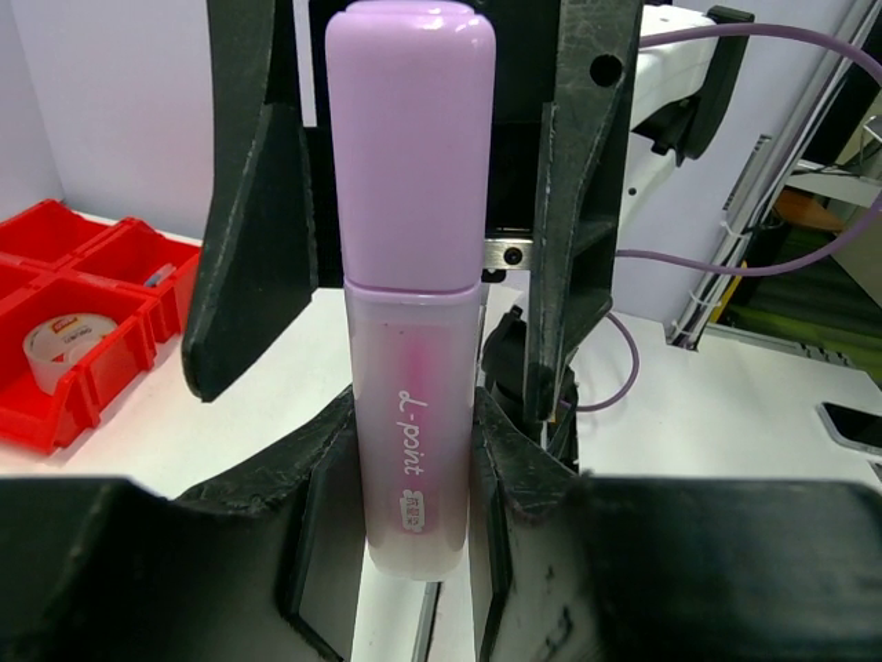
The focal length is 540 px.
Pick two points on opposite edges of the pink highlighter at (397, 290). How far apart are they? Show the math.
True size ~ 2.2 cm
Opposite edges: (345, 290), (478, 290)
Apparent size = 478 - 345 = 133 px
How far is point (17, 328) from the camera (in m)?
0.534
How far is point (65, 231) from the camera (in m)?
0.718
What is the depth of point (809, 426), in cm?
70.2
